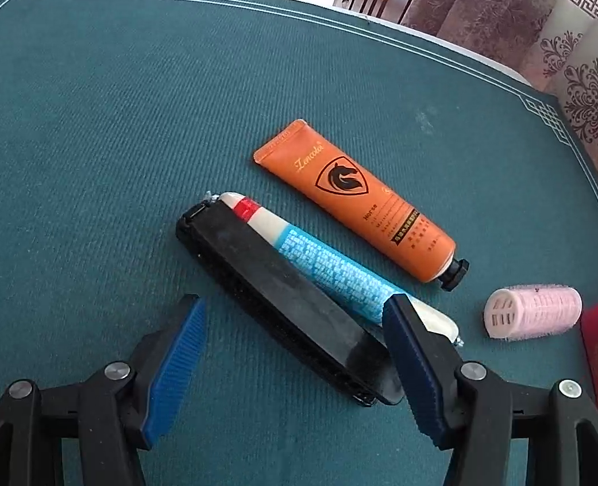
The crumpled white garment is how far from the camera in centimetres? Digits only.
not visible
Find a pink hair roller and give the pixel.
column 533, row 309
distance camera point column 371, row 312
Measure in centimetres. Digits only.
13.6
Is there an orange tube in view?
yes
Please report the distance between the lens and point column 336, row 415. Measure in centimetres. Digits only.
12.4
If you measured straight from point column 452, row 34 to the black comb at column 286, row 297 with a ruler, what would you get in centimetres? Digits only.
46.5
